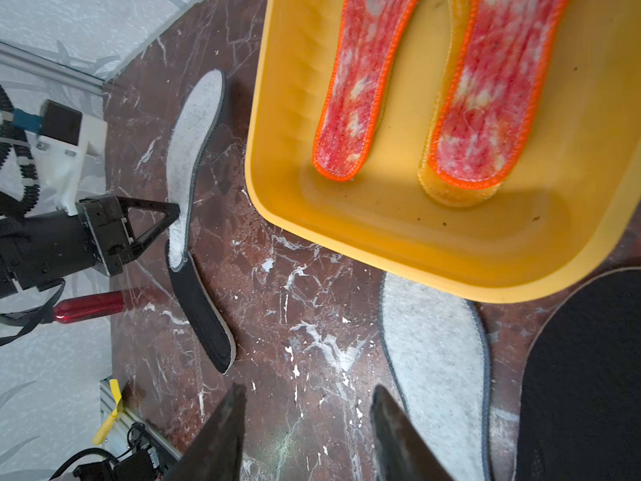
camera-to-yellow-orange insole @ (453, 193) distance - 8 inches
depth margin the surface at (309, 347) over the surface at (568, 114) - 5 inches
less depth (the surface at (129, 420) vs the surface at (41, 175)) - the surface at (41, 175)
direct distance the yellow-orange insole @ (453, 193)–the surface at (41, 175) - 14 inches
